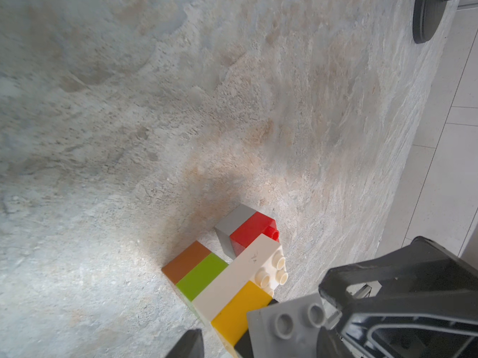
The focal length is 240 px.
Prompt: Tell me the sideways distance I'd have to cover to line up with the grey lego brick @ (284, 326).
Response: Right 1.0 cm.

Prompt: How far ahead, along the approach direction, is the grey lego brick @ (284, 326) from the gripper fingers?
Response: 1.0 cm.

